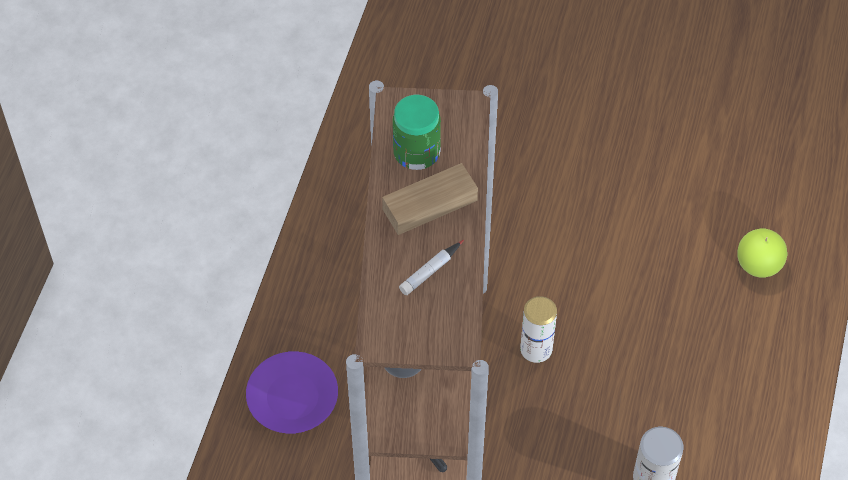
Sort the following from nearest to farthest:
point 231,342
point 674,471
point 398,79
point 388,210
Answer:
point 388,210, point 674,471, point 398,79, point 231,342

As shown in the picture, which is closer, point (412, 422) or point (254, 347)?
point (412, 422)

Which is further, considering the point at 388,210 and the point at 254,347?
the point at 254,347

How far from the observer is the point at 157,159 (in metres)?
4.238

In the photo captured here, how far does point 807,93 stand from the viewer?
3273mm

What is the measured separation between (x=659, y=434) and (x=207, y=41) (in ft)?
6.682

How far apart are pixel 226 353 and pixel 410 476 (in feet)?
3.895

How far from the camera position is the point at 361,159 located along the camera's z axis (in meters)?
3.195

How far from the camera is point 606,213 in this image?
3134 millimetres

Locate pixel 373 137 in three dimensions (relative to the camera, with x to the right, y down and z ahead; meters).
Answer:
(-0.071, -0.144, 2.542)

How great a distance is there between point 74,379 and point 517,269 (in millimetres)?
1280

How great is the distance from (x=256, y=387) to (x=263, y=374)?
0.026 metres

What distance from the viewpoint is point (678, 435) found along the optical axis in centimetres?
277.4

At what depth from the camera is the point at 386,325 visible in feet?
7.809

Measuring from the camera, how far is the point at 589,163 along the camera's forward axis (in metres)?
3.191

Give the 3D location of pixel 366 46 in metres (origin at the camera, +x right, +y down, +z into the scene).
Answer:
(-0.106, -0.357, 3.331)

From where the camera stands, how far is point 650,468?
2.769 meters
